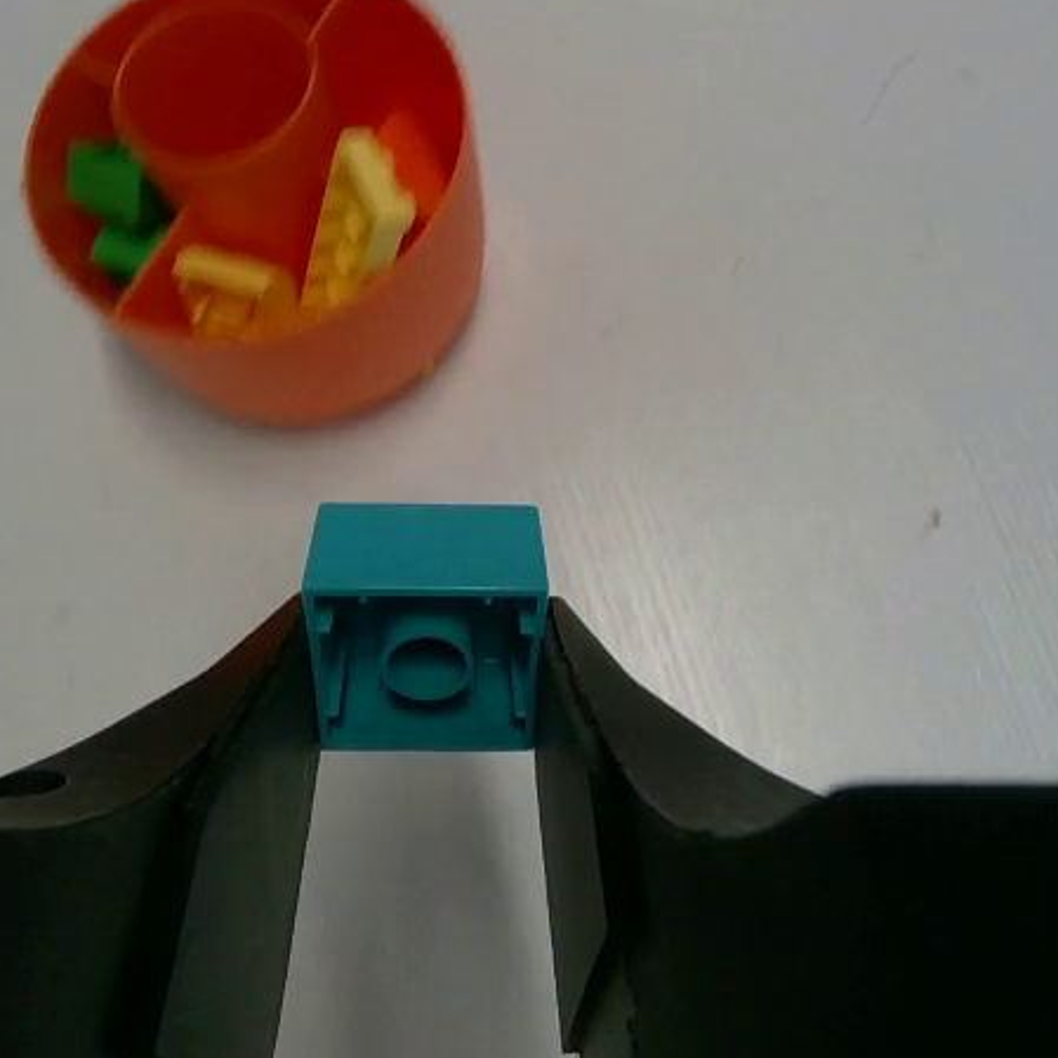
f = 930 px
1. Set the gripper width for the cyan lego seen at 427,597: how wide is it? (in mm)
Best guess: 31 mm.
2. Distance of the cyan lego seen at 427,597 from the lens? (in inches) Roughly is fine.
5 in from the camera.
